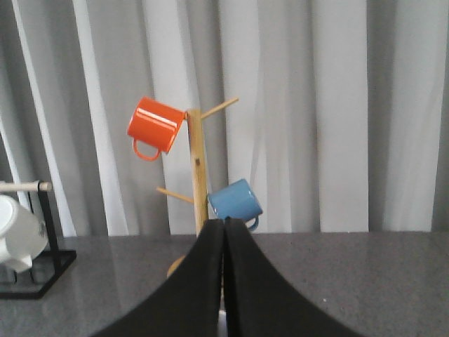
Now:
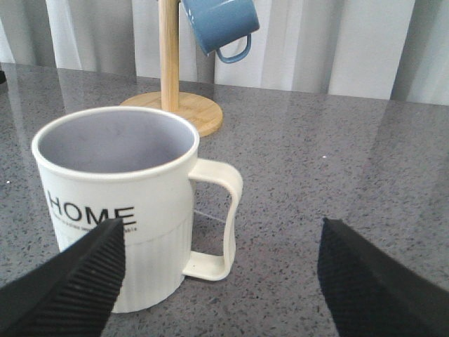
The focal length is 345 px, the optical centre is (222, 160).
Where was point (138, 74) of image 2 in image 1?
[172, 233]
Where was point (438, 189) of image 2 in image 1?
[407, 320]
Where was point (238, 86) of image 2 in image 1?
hidden
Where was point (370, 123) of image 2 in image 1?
[355, 259]
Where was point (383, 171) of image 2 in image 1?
[367, 308]
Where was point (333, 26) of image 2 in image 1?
[313, 184]
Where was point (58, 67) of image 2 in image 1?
[110, 234]
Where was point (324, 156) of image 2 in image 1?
[324, 299]
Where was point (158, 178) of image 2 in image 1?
out of view
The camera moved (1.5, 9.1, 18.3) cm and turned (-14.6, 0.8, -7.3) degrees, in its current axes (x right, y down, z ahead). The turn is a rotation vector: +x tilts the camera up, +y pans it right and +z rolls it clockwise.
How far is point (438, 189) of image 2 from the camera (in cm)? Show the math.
In image 1: (407, 320)
Lens distortion: small
Corrected for the turn = (407, 320) rotated by (14.6, -0.8, 7.3) degrees = (371, 241)
Disparity in x = 371 − 438 = -67 px
Pixels from centre = 371 − 222 = 149 px
Depth = (focal length × move right − pixels from centre × move ahead) ÷ disparity = (345 × 1.5 − 149 × 18.3) ÷ (-67) = (517.5 − 2726.7) ÷ (-67) = -2209.2 ÷ (-67) = 33.0 cm
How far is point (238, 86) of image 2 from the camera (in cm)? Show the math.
In image 1: hidden, so can't triangulate
Depth by eye ≈ 56.2 cm
